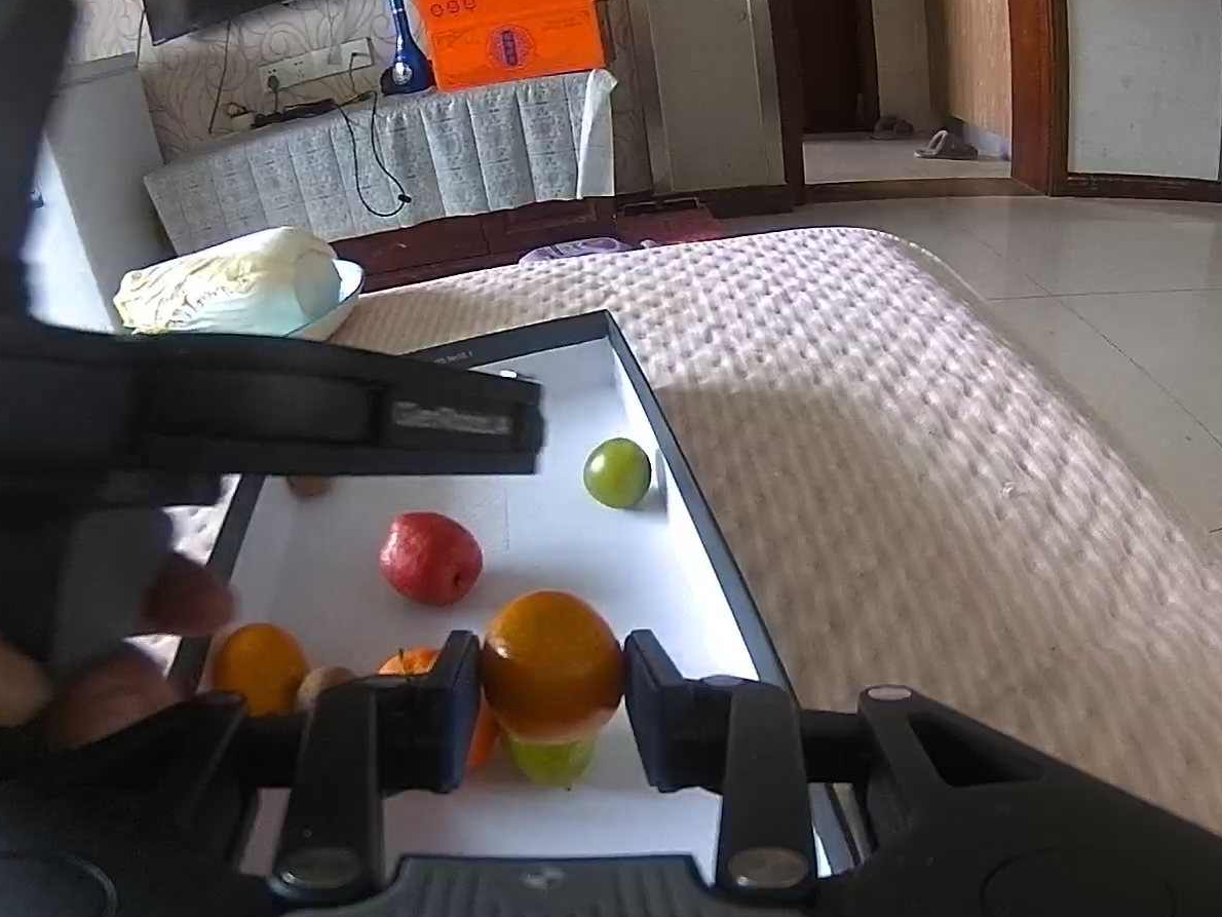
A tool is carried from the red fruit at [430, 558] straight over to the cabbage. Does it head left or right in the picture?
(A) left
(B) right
A

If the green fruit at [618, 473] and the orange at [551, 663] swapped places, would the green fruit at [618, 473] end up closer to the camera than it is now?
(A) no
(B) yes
B

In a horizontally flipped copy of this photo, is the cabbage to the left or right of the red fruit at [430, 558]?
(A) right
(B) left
A

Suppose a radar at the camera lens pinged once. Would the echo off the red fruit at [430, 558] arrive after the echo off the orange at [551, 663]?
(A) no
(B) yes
B

